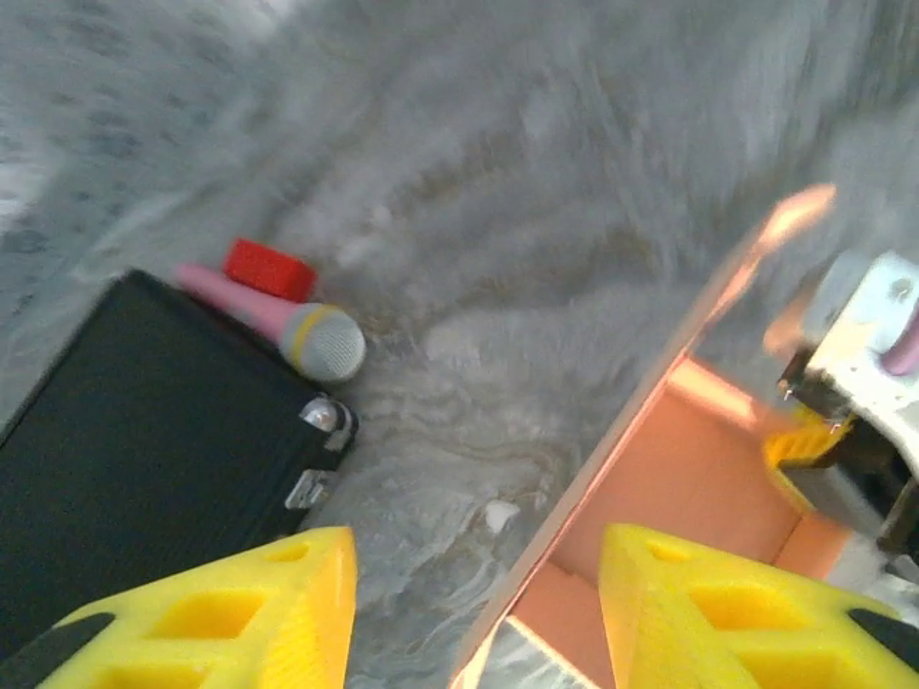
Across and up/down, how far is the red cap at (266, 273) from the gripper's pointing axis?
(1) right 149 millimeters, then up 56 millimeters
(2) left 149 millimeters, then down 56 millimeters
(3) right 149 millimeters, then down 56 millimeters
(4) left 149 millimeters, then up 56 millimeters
2
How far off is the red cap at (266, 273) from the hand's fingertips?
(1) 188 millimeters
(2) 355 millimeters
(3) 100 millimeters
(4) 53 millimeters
2
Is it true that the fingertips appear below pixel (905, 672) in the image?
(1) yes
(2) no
2
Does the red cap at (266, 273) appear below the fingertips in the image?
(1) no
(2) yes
1
